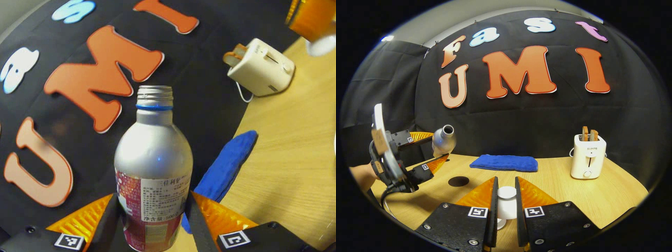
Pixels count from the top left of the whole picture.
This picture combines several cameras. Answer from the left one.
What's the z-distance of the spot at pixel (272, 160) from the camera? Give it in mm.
around 318 mm
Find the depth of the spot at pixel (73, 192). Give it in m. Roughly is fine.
around 0.41 m
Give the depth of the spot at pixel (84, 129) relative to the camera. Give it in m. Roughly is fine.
around 0.46 m
